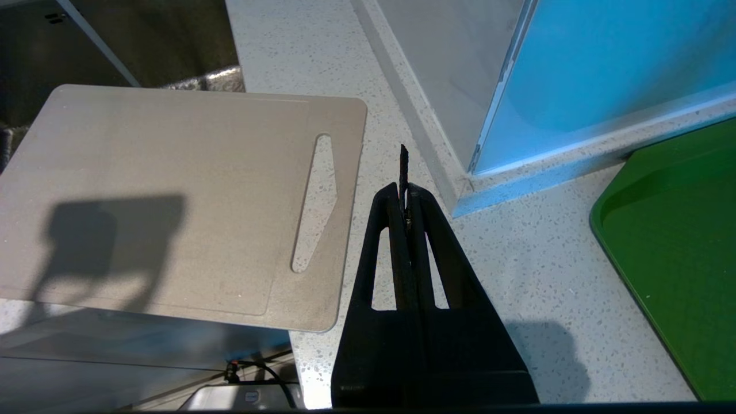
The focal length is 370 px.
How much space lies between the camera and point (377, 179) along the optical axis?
377mm

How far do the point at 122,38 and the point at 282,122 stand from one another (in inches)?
18.60

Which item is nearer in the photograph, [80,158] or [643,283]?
[643,283]

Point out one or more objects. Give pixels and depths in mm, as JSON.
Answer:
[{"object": "green tray", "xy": [678, 241], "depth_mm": 333}, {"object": "cutting board", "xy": [172, 190], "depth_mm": 379}]

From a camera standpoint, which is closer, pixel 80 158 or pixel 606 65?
pixel 606 65

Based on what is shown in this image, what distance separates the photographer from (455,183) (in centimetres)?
33.0

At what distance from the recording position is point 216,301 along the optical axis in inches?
12.96

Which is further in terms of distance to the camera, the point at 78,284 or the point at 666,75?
the point at 78,284

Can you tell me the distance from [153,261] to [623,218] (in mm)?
442

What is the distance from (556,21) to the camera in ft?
0.636

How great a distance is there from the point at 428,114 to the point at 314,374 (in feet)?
0.831

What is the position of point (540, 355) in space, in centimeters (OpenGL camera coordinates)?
(14.1, -12.0, -30.1)

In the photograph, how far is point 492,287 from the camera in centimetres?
32.7

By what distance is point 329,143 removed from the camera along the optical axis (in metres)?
0.398

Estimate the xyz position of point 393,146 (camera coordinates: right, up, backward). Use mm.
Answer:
(27, 64, -394)

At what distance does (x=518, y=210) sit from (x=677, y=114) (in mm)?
170

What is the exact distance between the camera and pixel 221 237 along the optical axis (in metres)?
0.355

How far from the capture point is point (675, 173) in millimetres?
345
